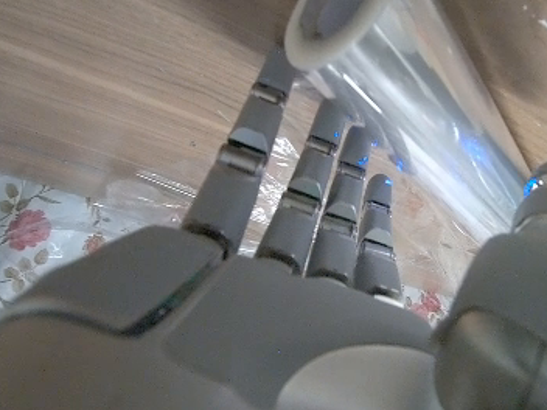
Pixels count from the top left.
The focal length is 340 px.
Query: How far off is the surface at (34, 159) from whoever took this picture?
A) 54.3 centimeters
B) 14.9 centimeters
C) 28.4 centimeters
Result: A
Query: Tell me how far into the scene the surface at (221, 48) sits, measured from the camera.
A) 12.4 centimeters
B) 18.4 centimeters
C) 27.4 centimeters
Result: B
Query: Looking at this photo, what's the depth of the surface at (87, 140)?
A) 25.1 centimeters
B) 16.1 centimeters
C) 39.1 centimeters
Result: C
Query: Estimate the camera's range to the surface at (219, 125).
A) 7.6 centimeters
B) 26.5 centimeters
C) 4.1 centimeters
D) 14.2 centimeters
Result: B
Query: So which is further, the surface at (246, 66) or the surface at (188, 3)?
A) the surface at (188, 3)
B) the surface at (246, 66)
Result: B
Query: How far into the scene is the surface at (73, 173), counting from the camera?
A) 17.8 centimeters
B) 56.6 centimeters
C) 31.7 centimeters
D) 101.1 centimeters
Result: B
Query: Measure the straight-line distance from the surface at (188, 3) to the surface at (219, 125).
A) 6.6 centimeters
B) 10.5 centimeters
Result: B
